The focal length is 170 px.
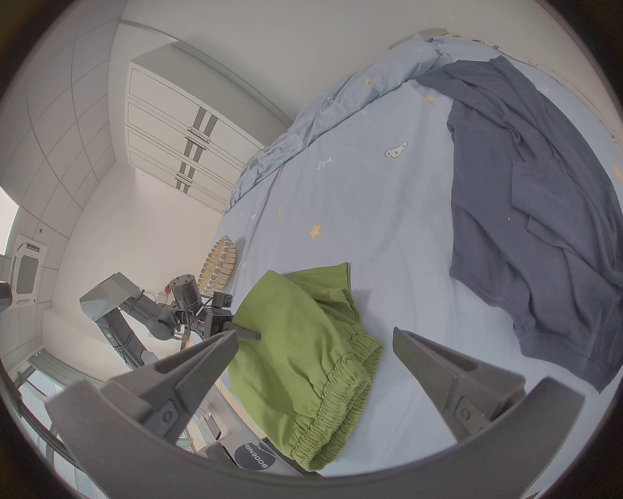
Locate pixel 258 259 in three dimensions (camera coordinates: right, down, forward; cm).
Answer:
(-16.0, 2.9, 49.9)

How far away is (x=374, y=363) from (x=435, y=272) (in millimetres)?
128

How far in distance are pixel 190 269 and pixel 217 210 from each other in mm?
1445

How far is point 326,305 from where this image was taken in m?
0.239

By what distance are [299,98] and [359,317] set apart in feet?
5.990

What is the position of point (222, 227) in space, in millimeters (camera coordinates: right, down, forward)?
(-670, -170, 1180)

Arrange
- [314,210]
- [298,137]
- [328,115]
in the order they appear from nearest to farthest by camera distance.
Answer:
[314,210] < [328,115] < [298,137]

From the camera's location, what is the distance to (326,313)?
0.758 feet

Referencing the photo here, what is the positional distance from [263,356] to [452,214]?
1.164 ft

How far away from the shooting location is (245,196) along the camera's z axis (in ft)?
3.463

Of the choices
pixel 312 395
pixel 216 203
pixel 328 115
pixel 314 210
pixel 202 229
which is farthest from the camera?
pixel 202 229

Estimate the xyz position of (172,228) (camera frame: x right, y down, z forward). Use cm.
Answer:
(-238.4, -37.4, 237.4)

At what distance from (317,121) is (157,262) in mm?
3664

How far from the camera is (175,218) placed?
2.286m

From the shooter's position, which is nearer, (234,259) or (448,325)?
(448,325)

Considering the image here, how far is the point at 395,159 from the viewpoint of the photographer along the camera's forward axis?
278 mm

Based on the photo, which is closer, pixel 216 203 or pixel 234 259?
pixel 234 259

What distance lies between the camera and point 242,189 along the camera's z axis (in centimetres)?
105.3

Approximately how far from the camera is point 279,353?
0.231 meters

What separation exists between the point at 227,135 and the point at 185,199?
1504 millimetres

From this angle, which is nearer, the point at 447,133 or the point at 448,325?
the point at 448,325

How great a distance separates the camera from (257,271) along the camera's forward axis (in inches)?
18.51

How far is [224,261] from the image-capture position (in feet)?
1.837
